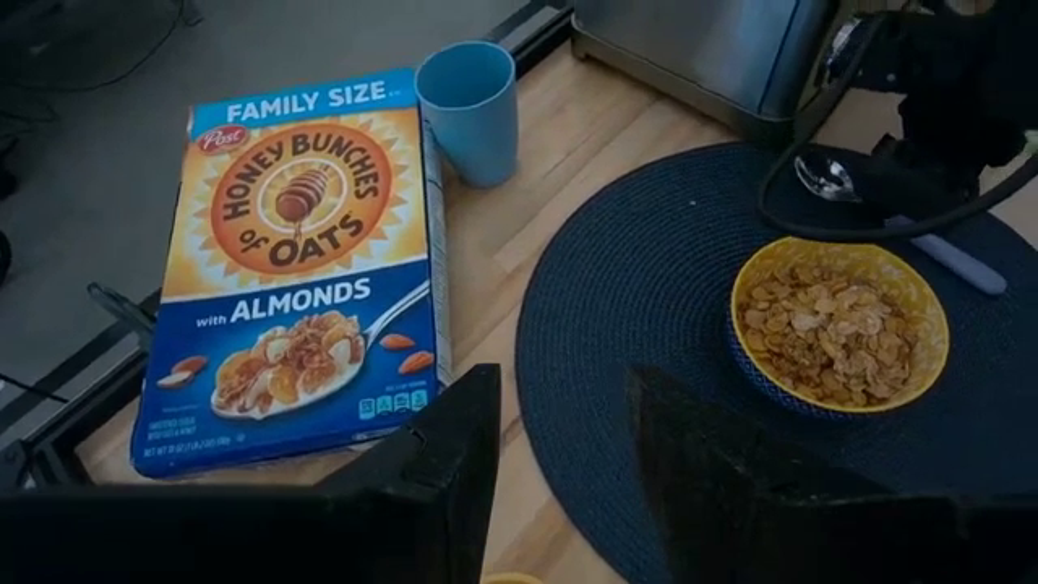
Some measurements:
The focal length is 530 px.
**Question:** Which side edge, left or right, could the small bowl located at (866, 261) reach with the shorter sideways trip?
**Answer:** right

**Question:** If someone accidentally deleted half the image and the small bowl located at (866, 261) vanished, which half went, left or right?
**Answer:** right

